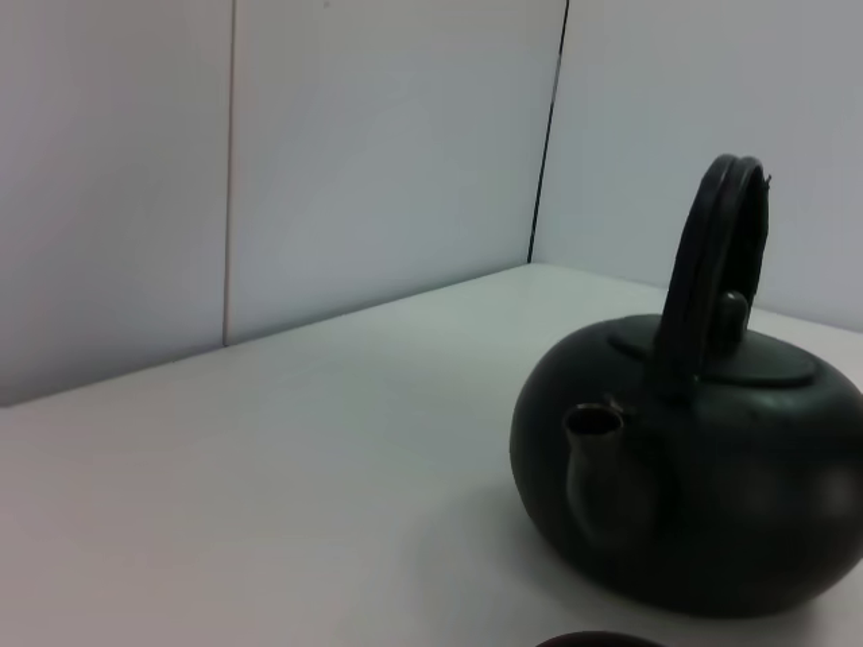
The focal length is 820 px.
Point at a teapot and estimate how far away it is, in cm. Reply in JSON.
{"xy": [701, 500], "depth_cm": 25.6}
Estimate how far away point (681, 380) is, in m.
0.266
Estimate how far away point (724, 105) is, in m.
0.724
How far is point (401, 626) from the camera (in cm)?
27.3
